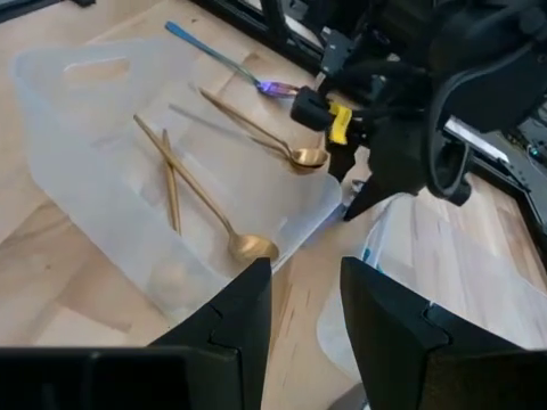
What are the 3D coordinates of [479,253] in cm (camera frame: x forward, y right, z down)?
(49.8, 28.3, 6.7)

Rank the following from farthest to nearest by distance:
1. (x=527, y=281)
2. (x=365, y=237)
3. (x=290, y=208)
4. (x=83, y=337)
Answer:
(x=527, y=281), (x=365, y=237), (x=290, y=208), (x=83, y=337)

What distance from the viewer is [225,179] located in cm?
35.3

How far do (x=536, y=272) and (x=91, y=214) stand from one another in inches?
23.61

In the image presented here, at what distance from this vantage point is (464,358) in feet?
0.169

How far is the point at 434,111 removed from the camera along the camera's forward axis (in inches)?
9.06

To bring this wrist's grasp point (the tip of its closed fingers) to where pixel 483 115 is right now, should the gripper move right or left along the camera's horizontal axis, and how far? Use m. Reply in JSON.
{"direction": "right", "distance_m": 0.122}

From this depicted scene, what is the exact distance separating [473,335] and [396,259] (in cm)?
35.8

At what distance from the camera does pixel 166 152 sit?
0.323m

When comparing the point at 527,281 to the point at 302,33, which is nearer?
the point at 527,281

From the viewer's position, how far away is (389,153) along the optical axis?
0.275 meters

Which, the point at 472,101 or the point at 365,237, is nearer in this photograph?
the point at 472,101

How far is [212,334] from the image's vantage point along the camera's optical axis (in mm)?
62

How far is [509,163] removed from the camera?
73.9 centimetres

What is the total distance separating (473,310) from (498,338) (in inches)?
16.00

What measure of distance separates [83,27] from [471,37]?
0.393 meters

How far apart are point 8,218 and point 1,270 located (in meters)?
0.038

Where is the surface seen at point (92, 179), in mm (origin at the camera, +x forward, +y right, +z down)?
(212, -104, -15)

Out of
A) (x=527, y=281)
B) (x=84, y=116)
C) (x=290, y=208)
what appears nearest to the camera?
(x=84, y=116)

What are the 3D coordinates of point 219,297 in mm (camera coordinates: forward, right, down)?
(78, -11, 20)

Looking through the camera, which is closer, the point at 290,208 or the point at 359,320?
the point at 359,320

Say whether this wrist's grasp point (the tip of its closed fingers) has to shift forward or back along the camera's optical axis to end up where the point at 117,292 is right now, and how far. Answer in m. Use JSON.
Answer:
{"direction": "forward", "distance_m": 0.128}

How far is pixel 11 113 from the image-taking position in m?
0.288

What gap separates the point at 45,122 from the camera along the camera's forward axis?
0.211 m

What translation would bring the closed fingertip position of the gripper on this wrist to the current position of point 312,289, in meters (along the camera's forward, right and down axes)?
(0.208, 0.022, 0.054)

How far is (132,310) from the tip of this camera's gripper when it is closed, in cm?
16.8

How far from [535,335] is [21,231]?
21.13 inches
